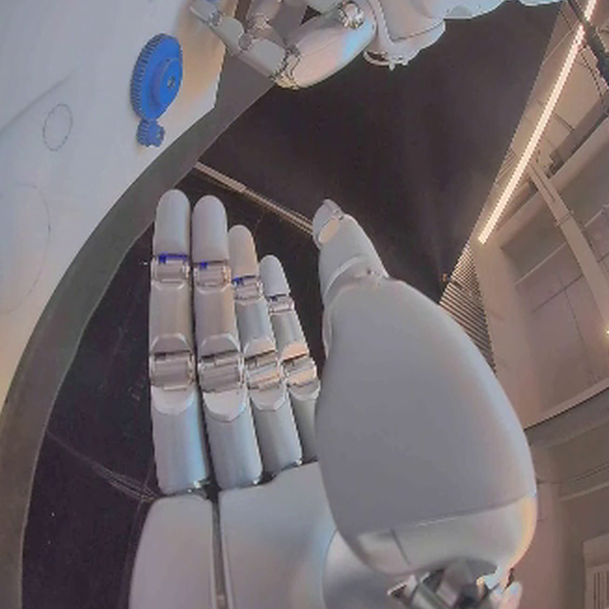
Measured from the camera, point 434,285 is 114.8 cm away.
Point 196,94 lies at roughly 25.7 cm from the camera.
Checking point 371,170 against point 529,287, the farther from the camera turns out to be point 529,287.
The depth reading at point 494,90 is 69.2 cm.
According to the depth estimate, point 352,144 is 89.4 cm from the camera.
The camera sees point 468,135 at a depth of 80.2 cm.
